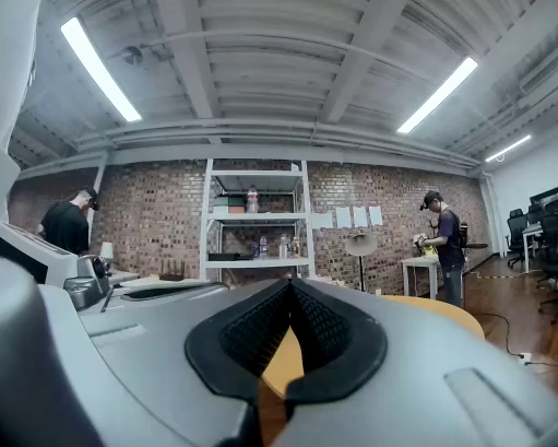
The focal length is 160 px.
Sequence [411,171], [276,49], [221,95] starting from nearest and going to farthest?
1. [276,49]
2. [221,95]
3. [411,171]

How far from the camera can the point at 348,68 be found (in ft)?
3.542

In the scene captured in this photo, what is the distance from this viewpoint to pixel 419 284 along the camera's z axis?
2121 mm

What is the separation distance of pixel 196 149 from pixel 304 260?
2.118 metres

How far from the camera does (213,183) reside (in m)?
2.078

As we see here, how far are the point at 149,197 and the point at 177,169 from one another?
21.94 inches

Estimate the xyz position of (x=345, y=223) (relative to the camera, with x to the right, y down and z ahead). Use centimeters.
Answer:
(91.2, 1.4, 215.9)

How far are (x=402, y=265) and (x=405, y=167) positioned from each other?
1.746 m

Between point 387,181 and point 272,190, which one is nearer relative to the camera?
point 272,190

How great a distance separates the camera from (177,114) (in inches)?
72.06

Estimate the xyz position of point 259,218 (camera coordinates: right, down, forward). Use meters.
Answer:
(-0.173, -0.046, 1.446)

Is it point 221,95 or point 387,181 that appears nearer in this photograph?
point 221,95

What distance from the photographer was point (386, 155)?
2.404 m

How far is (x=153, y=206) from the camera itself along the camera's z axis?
197.2 centimetres

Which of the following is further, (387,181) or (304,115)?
(387,181)

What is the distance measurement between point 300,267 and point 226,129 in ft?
6.382

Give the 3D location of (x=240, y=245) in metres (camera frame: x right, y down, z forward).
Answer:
(-0.464, 0.270, 2.003)

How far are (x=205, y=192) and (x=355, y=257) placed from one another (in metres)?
1.976

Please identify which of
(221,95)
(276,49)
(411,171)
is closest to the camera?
(276,49)

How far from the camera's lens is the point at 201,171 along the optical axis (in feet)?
6.890

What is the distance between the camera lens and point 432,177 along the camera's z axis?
8.091ft

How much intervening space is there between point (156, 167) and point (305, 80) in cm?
234.9

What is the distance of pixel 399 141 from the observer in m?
1.927
